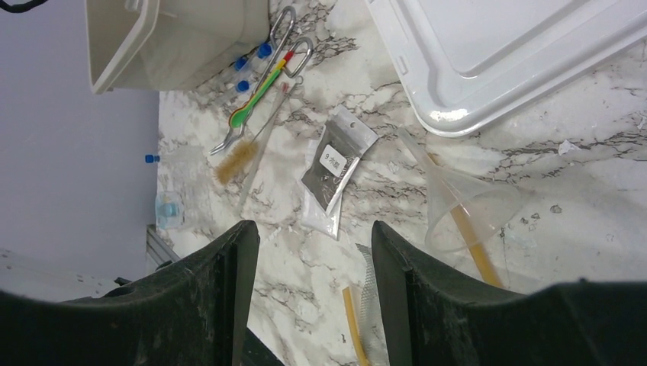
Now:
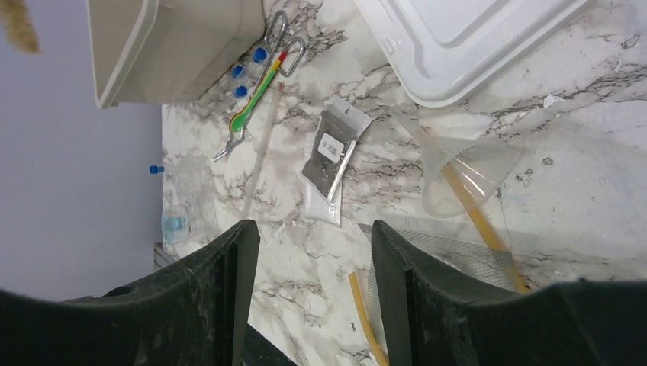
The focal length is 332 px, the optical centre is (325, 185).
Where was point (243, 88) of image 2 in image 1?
[246, 82]
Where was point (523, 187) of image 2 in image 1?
[527, 231]
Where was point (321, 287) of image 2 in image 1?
[314, 296]
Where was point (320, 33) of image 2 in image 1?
[329, 37]
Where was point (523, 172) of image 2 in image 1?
[529, 216]
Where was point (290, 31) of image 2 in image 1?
[298, 30]
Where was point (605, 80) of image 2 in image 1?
[626, 135]
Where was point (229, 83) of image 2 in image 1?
[231, 75]
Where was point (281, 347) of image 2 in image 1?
[270, 346]
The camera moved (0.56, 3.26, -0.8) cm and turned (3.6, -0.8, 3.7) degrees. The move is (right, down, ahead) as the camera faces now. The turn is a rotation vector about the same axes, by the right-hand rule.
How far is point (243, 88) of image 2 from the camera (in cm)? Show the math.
Same point in image 1: (246, 82)
Lens distortion: small
Without the rotation = (246, 82) rotated by (-3.6, 0.8, -3.7) degrees = (246, 110)
Parallax in y = 110 - 88 = 22 px
Pixels from centre = 110 - 185 = -75 px
Depth = (focal length × move down - pixels from centre × move ahead) / parallax = (332 × 3.26 - (-75) × (-0.8)) / 22 = (1082.32 - 60) / 22 = 1022.32 / 22 = 46.5 cm
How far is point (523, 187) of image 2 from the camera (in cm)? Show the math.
Same point in image 1: (527, 231)
Lens distortion: small
Without the rotation = (527, 231) rotated by (-3.6, 0.8, -3.7) degrees = (539, 239)
Parallax in y = 239 - 187 = 52 px
Pixels from centre = 239 - 185 = 54 px
Depth = (focal length × move down - pixels from centre × move ahead) / parallax = (332 × 3.26 - 54 × (-0.8)) / 52 = (1082.32 - (-43.2)) / 52 = 1125.52 / 52 = 21.6 cm
